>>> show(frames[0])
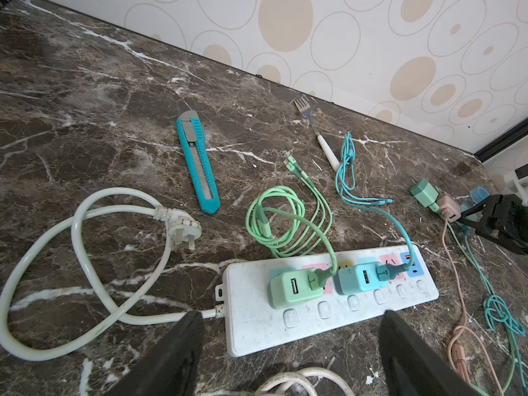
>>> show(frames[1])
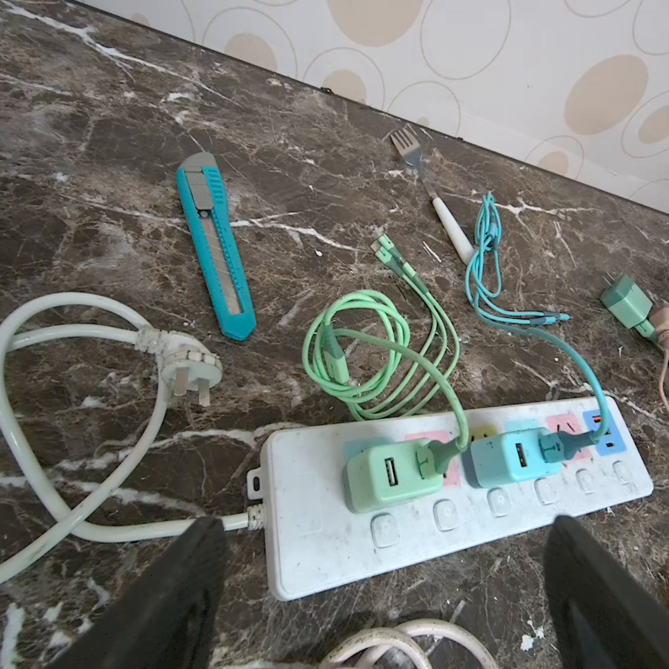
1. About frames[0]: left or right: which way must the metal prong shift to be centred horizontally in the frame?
right
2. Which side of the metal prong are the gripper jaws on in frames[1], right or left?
right
